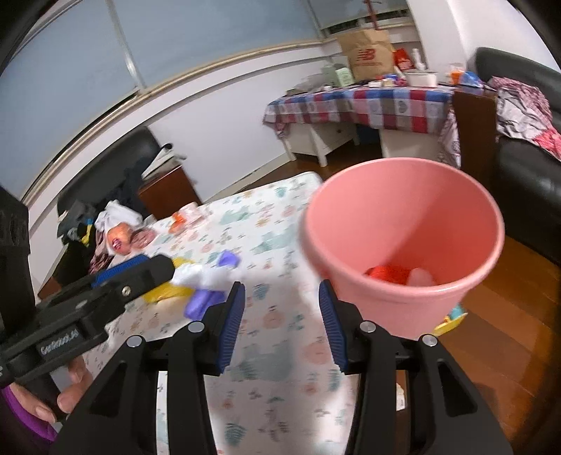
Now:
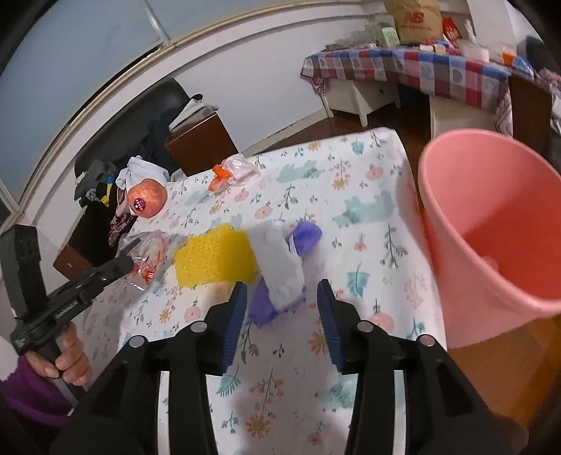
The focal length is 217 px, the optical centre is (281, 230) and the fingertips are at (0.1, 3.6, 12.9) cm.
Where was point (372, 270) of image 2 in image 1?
[273, 281]
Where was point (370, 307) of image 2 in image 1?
[267, 307]
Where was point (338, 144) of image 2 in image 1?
[266, 190]
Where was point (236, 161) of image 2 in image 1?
[188, 209]
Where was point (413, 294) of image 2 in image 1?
[299, 294]
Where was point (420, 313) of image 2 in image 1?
[302, 308]
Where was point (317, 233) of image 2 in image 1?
[234, 261]
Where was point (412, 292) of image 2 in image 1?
[298, 293]
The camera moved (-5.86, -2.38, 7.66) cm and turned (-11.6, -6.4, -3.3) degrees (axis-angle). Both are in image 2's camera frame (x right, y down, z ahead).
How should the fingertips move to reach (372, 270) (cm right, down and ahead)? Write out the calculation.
In image 1: (273, 281)
Lens distortion: too large to triangulate
Depth ≈ 16.3 cm
Right of the camera ≈ 7.4 cm
Down from the camera ≈ 3.2 cm
Offset = (right, down, depth) - fingertips = (7.4, 3.2, 16.3) - (0.1, 3.6, 12.9) = (7.3, -0.4, 3.4) cm
If I closed now, would that point be between the fingertips? no
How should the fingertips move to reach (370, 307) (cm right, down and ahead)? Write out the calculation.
In image 1: (267, 307)
Lens distortion: too large to triangulate
Depth ≈ 14.4 cm
Right of the camera ≈ 6.6 cm
Down from the camera ≈ 5.7 cm
Offset = (right, down, depth) - fingertips = (6.6, 5.7, 14.4) - (0.1, 3.6, 12.9) = (6.5, 2.1, 1.5) cm
If I closed now, would that point be between the fingertips? no
